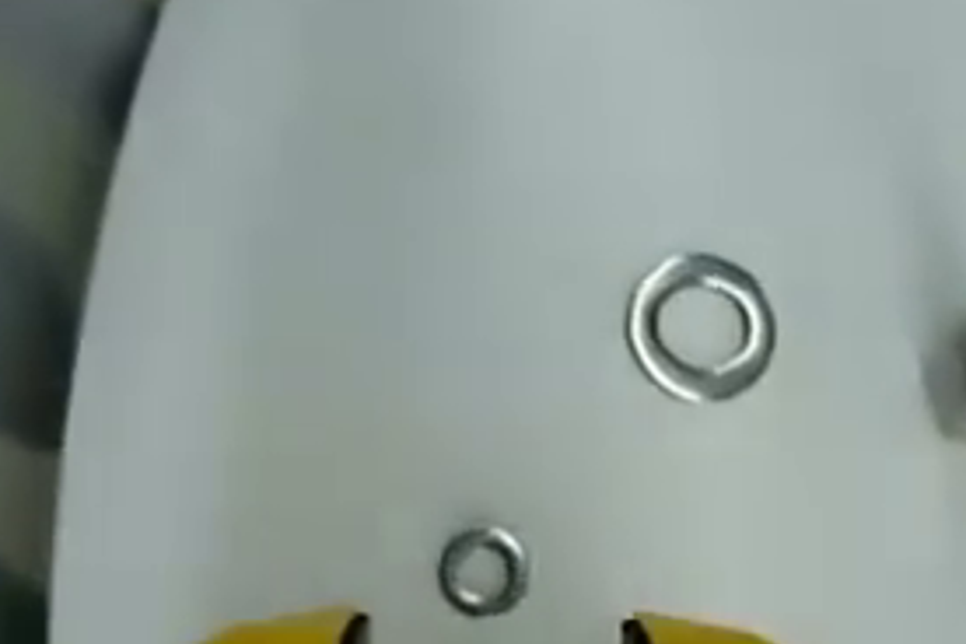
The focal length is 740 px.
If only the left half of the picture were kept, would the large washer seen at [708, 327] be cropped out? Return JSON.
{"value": "yes"}

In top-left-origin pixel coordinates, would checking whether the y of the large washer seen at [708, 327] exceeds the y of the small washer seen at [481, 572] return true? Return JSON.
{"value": "no"}

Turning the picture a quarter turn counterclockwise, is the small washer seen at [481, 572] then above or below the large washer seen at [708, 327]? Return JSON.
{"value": "below"}

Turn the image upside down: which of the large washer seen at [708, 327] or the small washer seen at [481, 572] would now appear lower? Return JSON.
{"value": "the large washer"}

